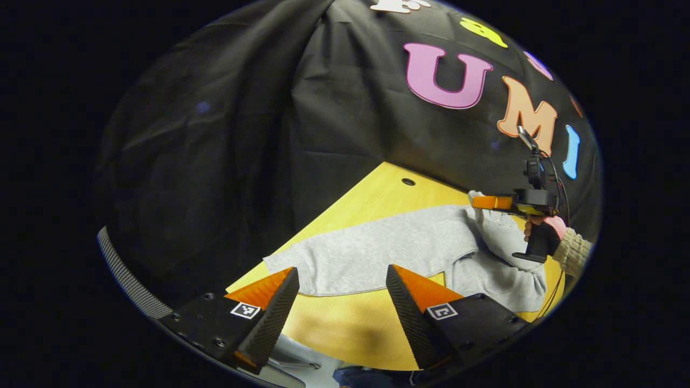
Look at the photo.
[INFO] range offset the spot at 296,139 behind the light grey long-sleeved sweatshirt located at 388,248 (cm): 32.4
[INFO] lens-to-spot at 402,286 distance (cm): 10.3
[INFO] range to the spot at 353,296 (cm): 22.1
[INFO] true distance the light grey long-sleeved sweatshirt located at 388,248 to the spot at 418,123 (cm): 52.5
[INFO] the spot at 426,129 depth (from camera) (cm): 54.8
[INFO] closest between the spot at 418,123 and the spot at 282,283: spot at 282,283
